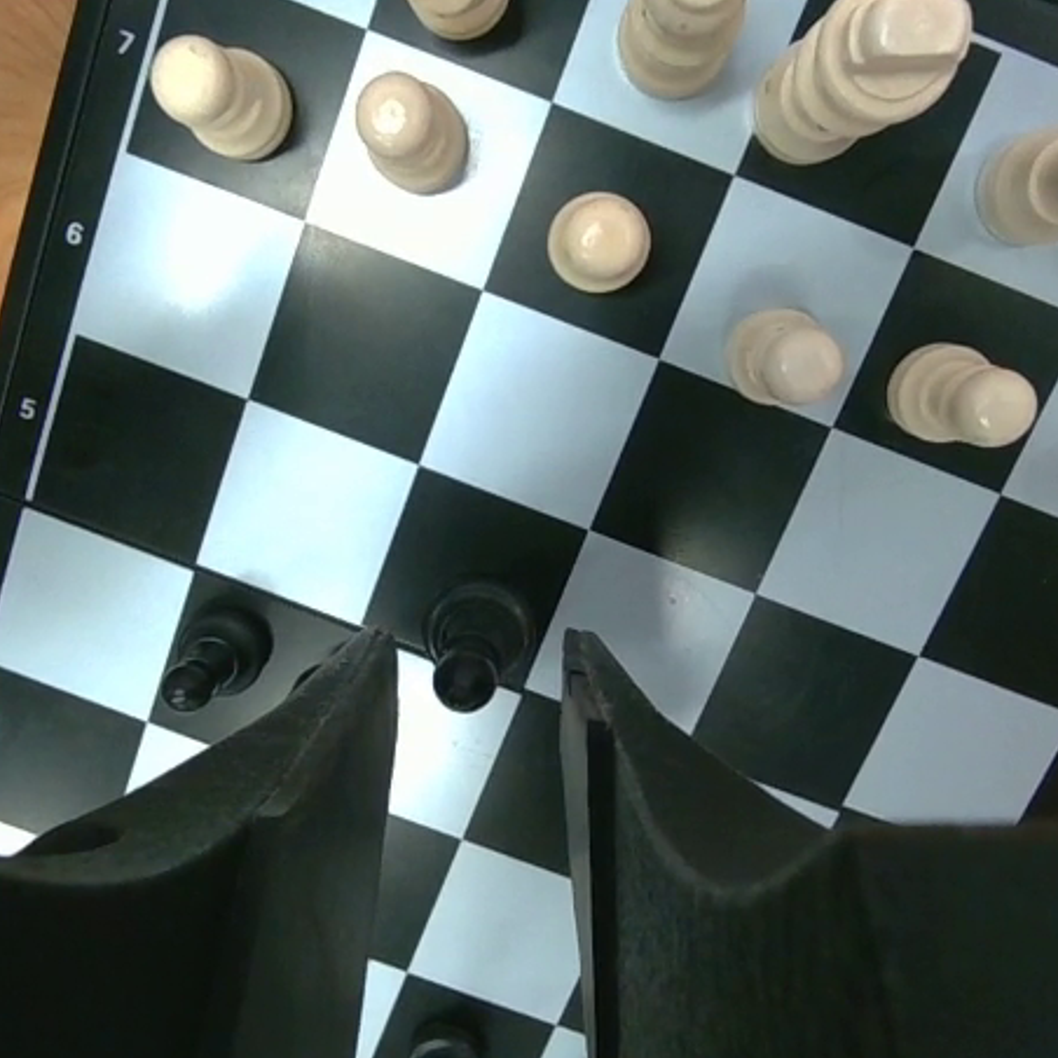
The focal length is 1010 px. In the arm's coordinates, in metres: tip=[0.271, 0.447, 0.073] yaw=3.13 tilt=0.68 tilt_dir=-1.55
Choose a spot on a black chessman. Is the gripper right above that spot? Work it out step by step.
Black chessman: pixel (481, 621)
Spot straight below the gripper: (481, 637)
Gap right in the image ≈ -0.001 m
Gap up in the image ≈ -0.001 m
Image right, in the arm's axes = (cos(yaw), sin(yaw)) = (cos(3.13), sin(3.13)) = (-1.000, 0.012)
Image up, in the arm's axes = (-sin(yaw), cos(yaw)) = (-0.012, -1.000)
Move = gap right × image right + gap up × image up = -0.001 × (-1.000, 0.012) + (-0.001) × (-0.012, -1.000) = (0.001, 0.001) m
Target = tip + move = (0.271, 0.447) + (0.001, 0.001) = (0.272, 0.448) m
Length of the move = √(0.001² + 0.001²) = 0.001 m
Lined up (within 0.02 m)? 0.001 < 0.02, so yes
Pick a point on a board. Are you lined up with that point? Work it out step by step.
Board: pixel (324, 420)
Spot straight below the gripper: (481, 637)
Gap right in the image ≈ -0.028 m
Gap up in the image ≈ 0.032 m
Image right, in the arm's axes = (cos(yaw), sin(yaw)) = (cos(3.13), sin(3.13)) = (-1.000, 0.012)
Image up, in the arm's axes = (-sin(yaw), cos(yaw)) = (-0.012, -1.000)
Move = gap right × image right + gap up × image up = -0.028 × (-1.000, 0.012) + 0.032 × (-0.012, -1.000) = (0.028, -0.032) m
Target = tip + move = (0.271, 0.447) + (0.028, -0.032) = (0.299, 0.415) m
Length of the move = √(0.028² + (-0.032)²) = 0.043 m
Lined up (within 0.02 m)? 0.043 ≥ 0.02, so no
